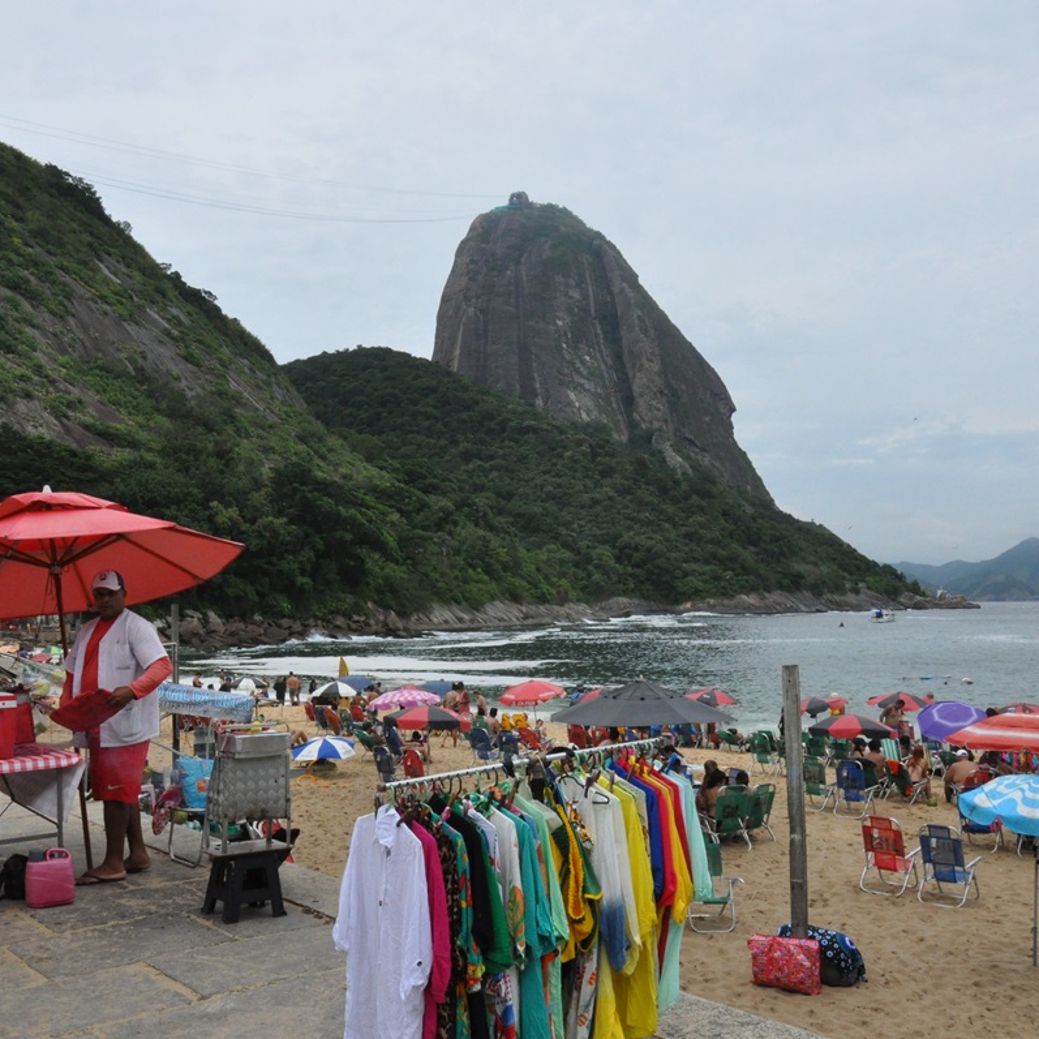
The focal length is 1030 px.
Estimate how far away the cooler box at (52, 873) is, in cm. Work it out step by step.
Endpoints: (49, 848), (49, 907)
True span ~ 29.0 cm
Span in pixels = 907 - 848 = 59 px
Depth = focal length * true span / span in pixels = 1030 * 29.0 / 59 = 506.3 cm
